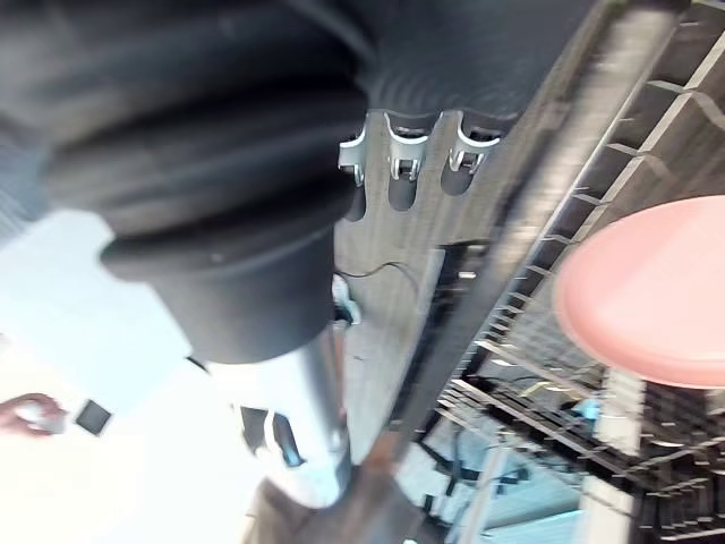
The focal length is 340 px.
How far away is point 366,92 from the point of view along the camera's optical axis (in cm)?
6.6

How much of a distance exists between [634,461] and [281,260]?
68.4 cm

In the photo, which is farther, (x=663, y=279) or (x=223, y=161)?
(x=663, y=279)

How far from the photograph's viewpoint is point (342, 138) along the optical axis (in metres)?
0.06

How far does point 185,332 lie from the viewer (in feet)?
0.25

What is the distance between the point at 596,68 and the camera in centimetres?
20.2

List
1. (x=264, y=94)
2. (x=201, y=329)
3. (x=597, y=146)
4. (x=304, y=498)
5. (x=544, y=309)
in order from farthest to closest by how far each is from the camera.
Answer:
(x=544, y=309) > (x=597, y=146) > (x=304, y=498) > (x=201, y=329) > (x=264, y=94)

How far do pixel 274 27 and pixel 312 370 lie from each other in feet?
0.25

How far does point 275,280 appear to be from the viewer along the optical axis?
0.07 metres

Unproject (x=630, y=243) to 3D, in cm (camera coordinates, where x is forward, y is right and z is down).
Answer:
(26.1, 21.2, -3.3)

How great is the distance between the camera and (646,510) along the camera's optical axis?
0.49 meters

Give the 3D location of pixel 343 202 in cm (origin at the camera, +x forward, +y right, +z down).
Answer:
(6.8, -0.2, -1.7)

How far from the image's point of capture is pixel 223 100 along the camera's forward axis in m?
0.05

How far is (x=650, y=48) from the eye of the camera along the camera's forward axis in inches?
7.38

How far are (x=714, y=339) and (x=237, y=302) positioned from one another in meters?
0.40

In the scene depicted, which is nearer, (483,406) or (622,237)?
(622,237)

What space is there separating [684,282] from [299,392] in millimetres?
333

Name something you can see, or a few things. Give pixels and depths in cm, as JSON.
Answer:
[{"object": "plate", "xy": [646, 295], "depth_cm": 29.2}]
